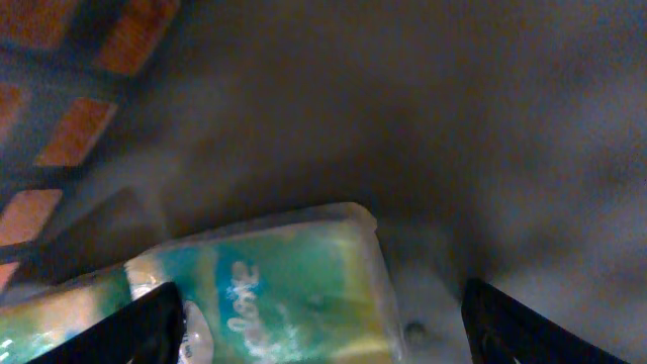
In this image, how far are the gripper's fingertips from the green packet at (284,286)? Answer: 0.5 inches
